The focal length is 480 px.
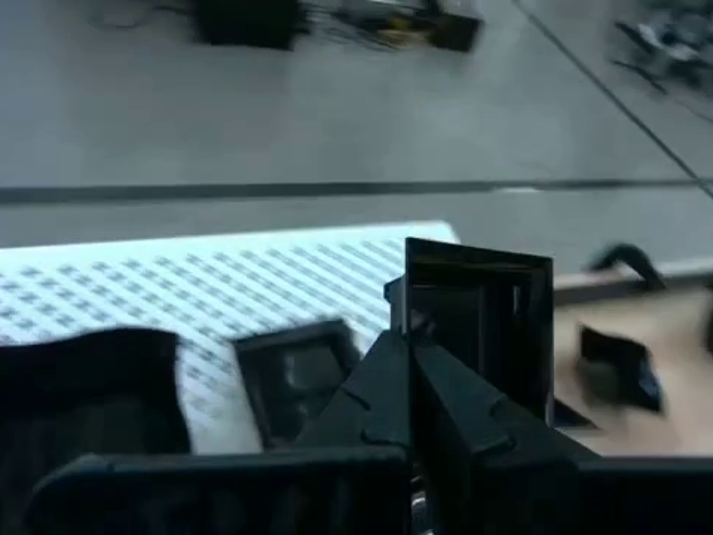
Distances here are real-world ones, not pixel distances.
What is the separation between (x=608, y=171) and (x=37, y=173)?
2.574m

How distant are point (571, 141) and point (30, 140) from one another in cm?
252.5

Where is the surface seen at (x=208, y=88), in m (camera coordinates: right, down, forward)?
(-0.648, -0.786, 2.130)

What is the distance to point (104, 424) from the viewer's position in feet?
0.640

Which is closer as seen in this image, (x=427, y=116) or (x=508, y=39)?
(x=427, y=116)

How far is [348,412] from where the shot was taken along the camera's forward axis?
0.228 feet

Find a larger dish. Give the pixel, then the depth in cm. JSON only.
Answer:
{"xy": [54, 409], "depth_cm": 19.5}

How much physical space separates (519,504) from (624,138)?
3283mm

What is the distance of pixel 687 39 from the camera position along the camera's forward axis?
11.234ft

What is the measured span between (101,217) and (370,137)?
1.184 meters

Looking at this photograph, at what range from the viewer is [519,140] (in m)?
2.520

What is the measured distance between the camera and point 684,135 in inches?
119.86

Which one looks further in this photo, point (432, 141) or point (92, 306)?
point (432, 141)

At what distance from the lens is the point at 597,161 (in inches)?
101.26

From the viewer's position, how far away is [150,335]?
0.690 feet

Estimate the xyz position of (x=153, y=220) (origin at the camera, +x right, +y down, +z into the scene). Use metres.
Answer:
(-0.656, -0.151, 1.573)

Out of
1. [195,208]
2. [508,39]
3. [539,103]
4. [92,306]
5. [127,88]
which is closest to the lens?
[92,306]

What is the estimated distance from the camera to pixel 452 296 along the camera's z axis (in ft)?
0.407
